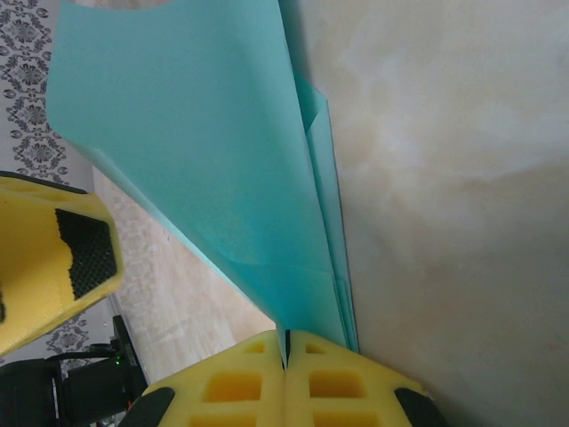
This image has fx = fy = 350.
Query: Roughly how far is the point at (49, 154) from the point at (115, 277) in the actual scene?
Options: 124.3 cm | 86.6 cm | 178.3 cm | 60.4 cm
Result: 60.4 cm
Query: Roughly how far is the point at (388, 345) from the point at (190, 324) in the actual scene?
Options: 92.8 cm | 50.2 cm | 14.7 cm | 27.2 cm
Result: 14.7 cm
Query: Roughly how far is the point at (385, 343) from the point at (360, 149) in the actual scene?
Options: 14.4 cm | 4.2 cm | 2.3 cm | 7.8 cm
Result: 4.2 cm
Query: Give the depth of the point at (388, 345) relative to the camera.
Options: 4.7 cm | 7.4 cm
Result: 7.4 cm
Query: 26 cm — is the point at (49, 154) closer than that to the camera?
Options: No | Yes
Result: No
